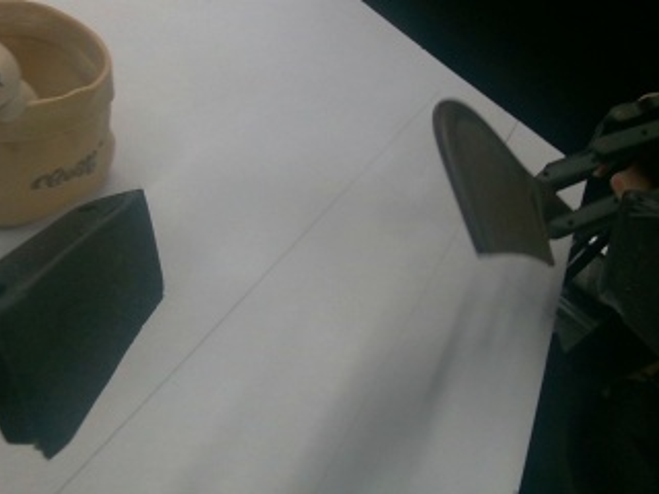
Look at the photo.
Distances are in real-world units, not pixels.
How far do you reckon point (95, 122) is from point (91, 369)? Roughly 187 mm in a straight line.
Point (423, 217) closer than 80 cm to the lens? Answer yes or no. Yes
